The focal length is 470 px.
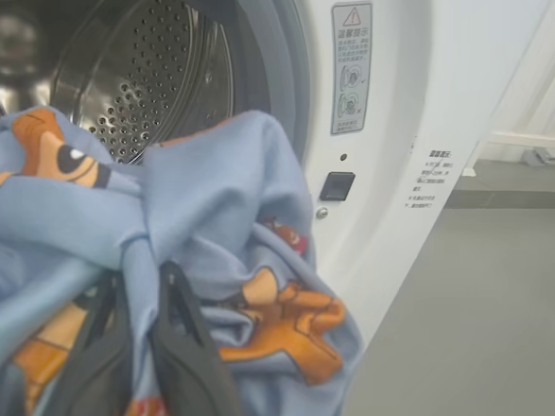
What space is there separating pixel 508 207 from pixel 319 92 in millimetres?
1409

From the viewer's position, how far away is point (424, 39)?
0.278 m

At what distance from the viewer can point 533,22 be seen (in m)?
0.309

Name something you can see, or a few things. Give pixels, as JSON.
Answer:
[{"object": "garment", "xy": [5, 258]}]

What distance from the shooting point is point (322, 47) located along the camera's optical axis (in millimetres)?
264

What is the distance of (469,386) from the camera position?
88.2cm

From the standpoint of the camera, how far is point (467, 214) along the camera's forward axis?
144.9cm

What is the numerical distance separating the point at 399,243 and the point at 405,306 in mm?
670

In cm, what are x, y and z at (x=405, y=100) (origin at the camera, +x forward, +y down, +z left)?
(30.6, -6.5, -7.4)

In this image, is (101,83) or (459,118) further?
(101,83)

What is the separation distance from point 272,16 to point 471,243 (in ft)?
3.883

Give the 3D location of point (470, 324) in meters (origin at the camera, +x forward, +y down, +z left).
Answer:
(1.029, 0.225, -0.362)

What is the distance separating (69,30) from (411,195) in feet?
1.215

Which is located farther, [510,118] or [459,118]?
[510,118]

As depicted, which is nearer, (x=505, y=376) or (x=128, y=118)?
(x=128, y=118)

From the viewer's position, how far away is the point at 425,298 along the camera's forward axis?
1.061 metres

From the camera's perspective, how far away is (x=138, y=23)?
1.581 feet

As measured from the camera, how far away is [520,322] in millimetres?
1080
